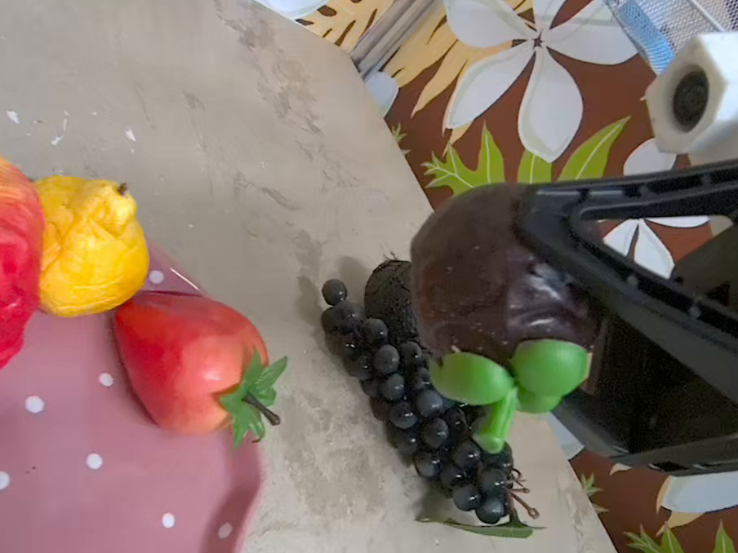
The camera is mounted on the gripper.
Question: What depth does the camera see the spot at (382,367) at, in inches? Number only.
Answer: 14.5

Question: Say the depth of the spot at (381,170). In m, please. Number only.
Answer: 0.628

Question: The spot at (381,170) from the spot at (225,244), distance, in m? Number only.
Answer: 0.299

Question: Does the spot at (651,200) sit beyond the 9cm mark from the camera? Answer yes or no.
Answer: Yes.

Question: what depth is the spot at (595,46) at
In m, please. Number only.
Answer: 0.672

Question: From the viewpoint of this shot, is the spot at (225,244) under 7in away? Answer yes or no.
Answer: No.

